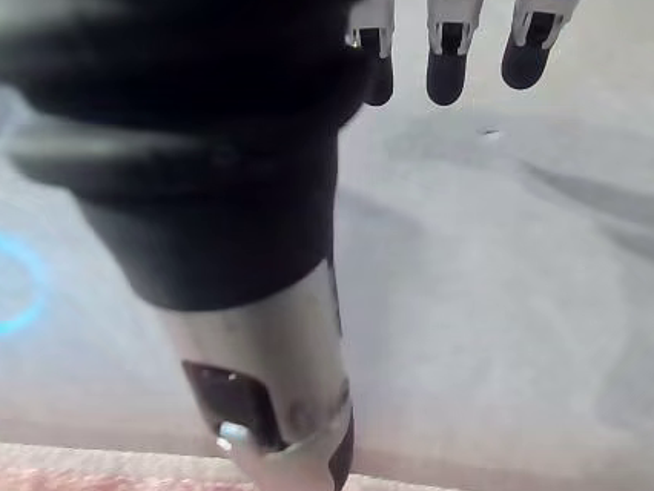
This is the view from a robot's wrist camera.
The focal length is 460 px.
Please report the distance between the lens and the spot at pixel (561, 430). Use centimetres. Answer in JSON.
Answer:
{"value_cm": 19.7}
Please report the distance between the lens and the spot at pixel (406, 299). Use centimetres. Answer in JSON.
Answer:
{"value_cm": 20.0}
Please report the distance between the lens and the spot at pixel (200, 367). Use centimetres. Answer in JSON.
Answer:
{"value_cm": 6.8}
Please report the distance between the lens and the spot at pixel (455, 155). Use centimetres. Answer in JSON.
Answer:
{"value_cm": 19.9}
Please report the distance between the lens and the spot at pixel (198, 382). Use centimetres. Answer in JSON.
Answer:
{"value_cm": 7.1}
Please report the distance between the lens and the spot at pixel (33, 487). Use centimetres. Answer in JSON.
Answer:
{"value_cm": 20.6}
